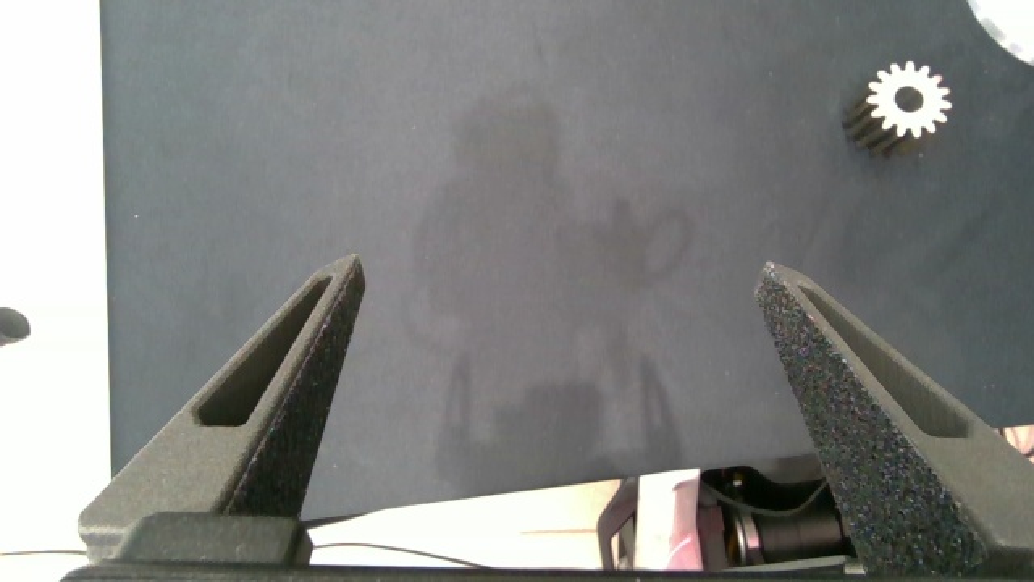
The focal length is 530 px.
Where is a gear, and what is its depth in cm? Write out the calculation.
Location: (902, 105)
Endpoints: (871, 82), (923, 135)
Apparent span = √((923 - 871)² + (135 - 82)²) = 74 px
Physical span ≈ 3.8 cm
Distance = focal length × physical span / apparent span = 530 × 3.8 / 74 = 27.2 cm
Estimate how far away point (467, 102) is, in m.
0.317
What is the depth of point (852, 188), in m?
0.295
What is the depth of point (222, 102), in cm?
32.7
